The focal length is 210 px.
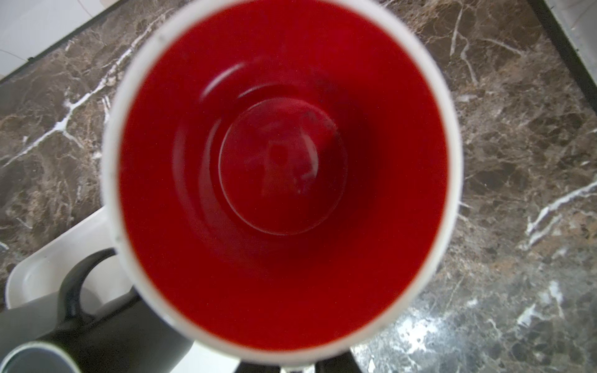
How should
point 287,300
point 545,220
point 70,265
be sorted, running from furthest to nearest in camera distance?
point 70,265 > point 545,220 > point 287,300

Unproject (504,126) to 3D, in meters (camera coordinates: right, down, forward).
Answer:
(0.183, -0.049, 0.185)

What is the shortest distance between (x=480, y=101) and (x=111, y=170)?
262 mm

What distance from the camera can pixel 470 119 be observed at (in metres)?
0.19

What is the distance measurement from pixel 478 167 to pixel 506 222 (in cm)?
4.9

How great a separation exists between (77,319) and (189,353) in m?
0.11

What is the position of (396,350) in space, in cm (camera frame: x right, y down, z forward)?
(8.8, 14.1, 18.8)

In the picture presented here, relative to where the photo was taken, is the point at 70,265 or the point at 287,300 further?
the point at 70,265

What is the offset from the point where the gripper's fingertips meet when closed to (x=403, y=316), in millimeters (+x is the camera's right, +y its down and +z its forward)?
(96, 62, 94)

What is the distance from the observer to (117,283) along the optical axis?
23.2cm

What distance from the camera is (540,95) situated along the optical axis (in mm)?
182

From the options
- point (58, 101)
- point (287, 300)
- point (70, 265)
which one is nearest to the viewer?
point (287, 300)

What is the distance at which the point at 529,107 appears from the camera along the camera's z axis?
0.18m

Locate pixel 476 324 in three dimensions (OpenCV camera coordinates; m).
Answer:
(0.154, 0.113, 0.180)

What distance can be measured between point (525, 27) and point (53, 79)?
525 mm

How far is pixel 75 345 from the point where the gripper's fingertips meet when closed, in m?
0.15

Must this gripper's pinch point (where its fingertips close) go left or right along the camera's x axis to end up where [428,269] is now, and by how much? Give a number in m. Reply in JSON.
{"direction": "right", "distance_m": 0.036}

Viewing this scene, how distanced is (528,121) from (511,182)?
5.2 cm

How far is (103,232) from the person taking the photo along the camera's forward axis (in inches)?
9.36

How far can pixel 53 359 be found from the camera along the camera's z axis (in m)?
0.12

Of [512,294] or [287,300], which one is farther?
[512,294]

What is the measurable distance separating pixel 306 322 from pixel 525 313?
22.6 centimetres

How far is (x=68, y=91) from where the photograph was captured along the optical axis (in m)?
0.26

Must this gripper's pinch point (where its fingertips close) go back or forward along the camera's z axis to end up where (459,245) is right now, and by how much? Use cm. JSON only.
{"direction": "forward", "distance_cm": 9.1}

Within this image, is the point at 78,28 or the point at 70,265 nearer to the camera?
the point at 70,265

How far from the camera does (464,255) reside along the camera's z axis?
0.603 feet

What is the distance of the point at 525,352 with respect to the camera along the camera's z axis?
0.17 meters
